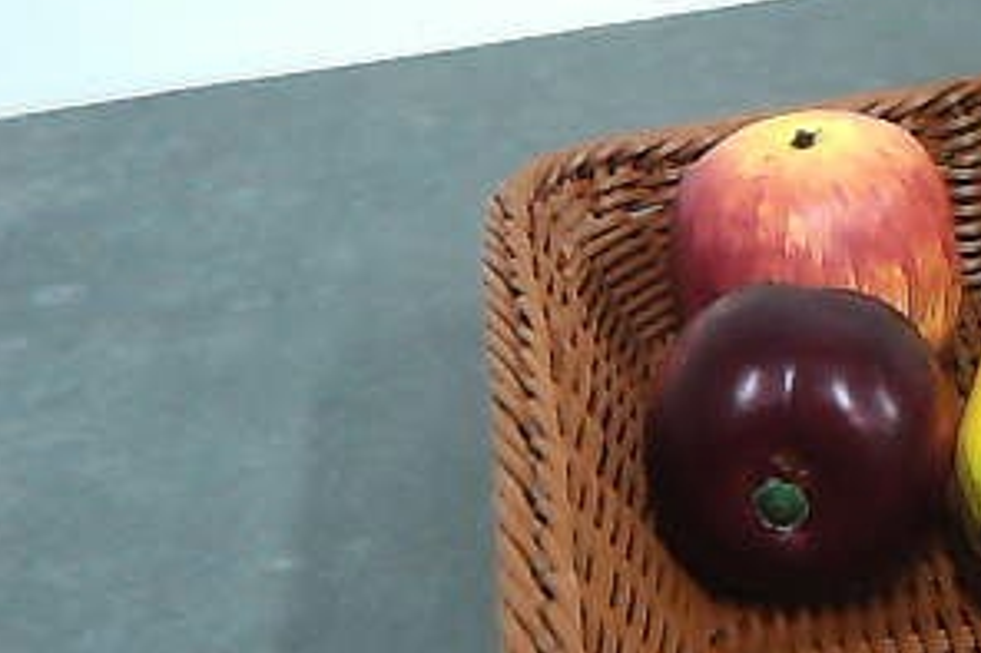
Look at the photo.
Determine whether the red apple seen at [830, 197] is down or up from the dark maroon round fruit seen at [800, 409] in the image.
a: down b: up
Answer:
b: up
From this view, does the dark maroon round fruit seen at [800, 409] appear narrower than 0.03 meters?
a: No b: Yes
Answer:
a: No
